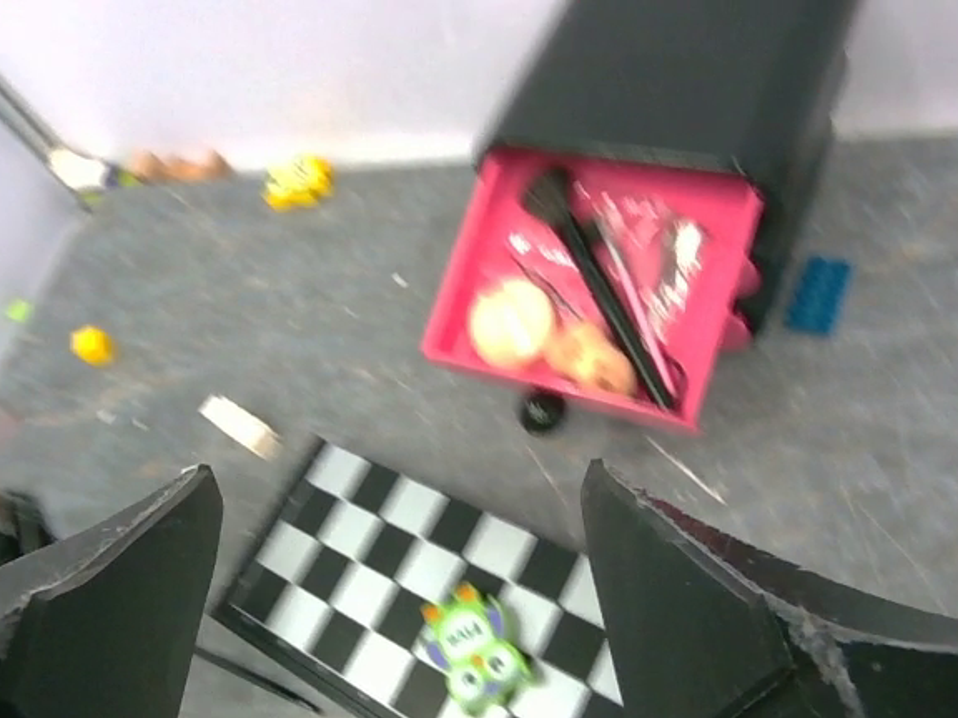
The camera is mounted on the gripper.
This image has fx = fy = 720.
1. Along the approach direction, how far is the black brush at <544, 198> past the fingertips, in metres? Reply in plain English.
Along where the gripper points, the separation between its tips and the black brush at <544, 198> is 0.326 metres.
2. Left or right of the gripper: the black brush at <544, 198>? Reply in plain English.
Compared with the jaws, the black brush at <544, 198> is off to the right.
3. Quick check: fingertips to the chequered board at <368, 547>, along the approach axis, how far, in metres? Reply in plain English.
The axial distance from the jaws to the chequered board at <368, 547> is 0.163 metres.
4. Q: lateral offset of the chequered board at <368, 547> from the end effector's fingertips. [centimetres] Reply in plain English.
The side offset from the fingertips to the chequered board at <368, 547> works out to 2.6 centimetres to the left.
